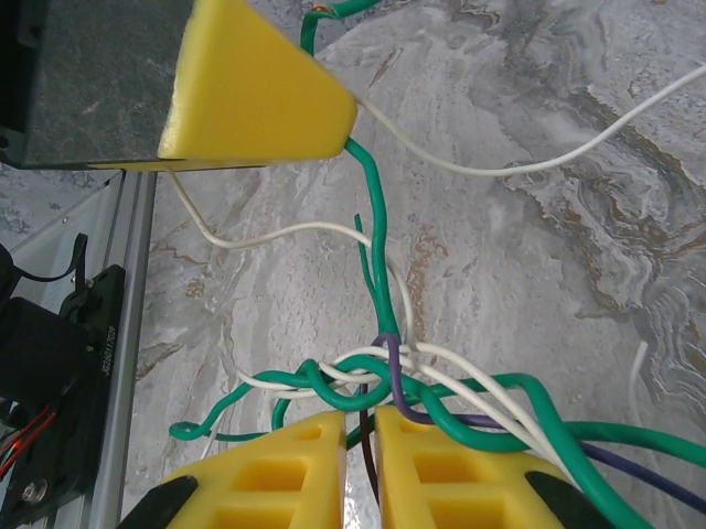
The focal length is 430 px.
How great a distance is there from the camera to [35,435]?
0.29 meters

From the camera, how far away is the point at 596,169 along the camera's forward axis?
0.21 meters

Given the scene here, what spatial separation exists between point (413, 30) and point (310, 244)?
0.762 feet

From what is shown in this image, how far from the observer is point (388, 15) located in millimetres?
419

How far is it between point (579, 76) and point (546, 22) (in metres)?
0.07

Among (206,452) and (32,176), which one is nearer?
(206,452)

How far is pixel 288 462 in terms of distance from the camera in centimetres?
7.1

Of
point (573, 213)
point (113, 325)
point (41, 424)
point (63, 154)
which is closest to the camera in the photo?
point (63, 154)

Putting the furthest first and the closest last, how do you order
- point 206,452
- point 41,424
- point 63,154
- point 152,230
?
point 152,230 → point 41,424 → point 206,452 → point 63,154

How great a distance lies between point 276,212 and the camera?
1.054 ft

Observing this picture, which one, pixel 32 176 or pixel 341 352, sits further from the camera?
pixel 32 176

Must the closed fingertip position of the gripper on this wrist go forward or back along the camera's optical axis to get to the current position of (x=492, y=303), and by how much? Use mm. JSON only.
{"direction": "forward", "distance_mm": 101}

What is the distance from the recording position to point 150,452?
24.5cm

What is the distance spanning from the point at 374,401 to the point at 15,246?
0.66 metres

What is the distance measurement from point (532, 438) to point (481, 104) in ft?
0.83

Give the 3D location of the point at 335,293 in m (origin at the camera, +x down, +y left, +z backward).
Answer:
(0.016, 0.011, -0.245)

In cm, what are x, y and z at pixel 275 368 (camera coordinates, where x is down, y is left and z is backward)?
(5.7, 4.3, -23.6)

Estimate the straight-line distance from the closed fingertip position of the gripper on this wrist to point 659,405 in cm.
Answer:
11.5

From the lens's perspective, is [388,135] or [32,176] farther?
[32,176]

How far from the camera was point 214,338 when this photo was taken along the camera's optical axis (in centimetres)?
27.4

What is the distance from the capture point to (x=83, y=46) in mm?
83

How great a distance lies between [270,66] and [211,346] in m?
0.22

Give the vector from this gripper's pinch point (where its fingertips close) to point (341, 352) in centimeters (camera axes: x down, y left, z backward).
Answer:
(0.9, 0.8, -12.7)

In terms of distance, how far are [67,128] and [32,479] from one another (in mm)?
282

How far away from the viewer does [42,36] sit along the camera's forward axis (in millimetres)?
84

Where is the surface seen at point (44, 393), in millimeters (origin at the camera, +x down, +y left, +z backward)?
(86, 207, -285)

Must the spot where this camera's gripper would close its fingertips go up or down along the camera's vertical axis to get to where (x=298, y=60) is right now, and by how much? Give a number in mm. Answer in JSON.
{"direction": "up", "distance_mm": 77}
